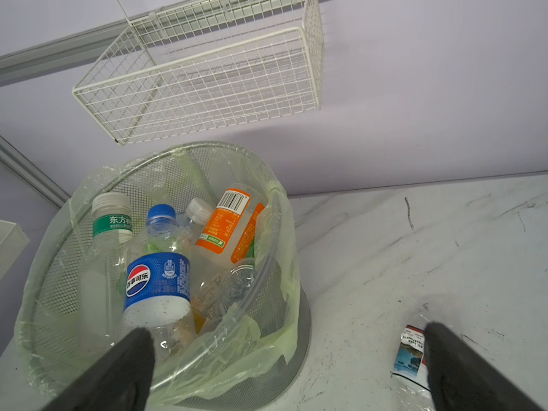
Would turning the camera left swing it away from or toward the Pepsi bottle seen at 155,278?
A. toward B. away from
A
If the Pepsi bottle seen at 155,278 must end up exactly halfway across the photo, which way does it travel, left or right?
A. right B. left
A
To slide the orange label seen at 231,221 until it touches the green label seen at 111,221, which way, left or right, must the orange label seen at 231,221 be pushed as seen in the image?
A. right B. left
B
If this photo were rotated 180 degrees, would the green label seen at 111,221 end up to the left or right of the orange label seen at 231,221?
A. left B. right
B
